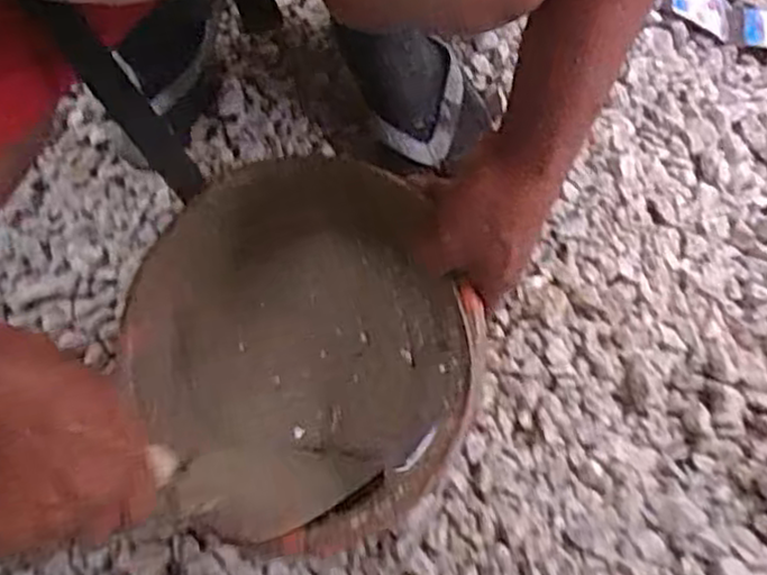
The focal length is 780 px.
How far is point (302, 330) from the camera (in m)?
0.489
